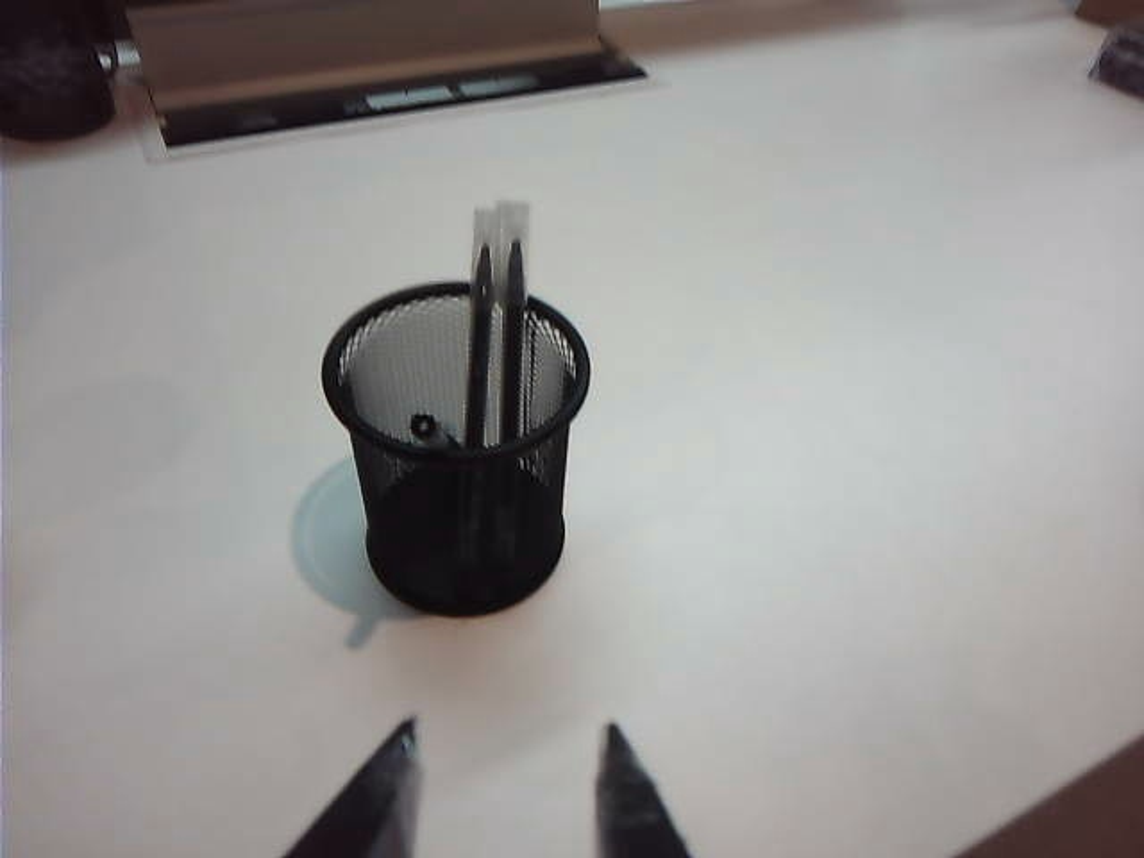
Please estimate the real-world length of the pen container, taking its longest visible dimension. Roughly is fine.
~13 centimeters
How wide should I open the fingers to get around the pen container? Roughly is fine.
~8 centimeters
